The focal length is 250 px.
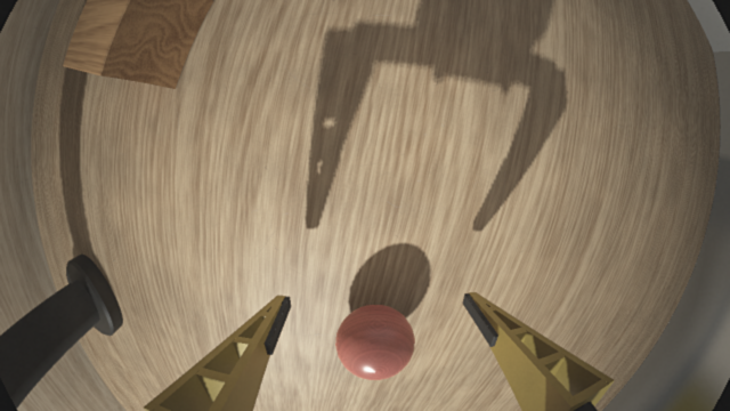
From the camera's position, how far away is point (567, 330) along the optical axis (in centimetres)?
15.7

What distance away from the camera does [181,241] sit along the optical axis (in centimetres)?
12.9

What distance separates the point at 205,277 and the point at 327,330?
8.7 cm

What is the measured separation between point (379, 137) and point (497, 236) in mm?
88

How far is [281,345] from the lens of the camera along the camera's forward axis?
0.149 m

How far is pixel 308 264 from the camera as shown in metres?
0.133

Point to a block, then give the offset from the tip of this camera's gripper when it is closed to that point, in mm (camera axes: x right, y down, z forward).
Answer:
[148, 47], offset (-110, -119, -37)

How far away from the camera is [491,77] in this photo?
10.9cm

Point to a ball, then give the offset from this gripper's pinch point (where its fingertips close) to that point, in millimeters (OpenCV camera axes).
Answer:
(375, 341), offset (-2, 18, -3)

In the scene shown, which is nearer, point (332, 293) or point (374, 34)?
point (374, 34)

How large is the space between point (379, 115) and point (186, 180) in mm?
114

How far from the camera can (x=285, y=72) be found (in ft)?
0.354

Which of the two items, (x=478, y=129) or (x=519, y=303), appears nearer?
(x=478, y=129)

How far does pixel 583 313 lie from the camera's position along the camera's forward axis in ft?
0.502

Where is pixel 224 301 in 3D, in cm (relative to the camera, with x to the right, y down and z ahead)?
(-9.4, 6.4, 14.0)

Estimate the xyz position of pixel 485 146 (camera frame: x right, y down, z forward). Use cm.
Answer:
(6.3, -3.1, 11.8)

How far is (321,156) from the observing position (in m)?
0.119

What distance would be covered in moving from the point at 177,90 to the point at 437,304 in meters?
0.202
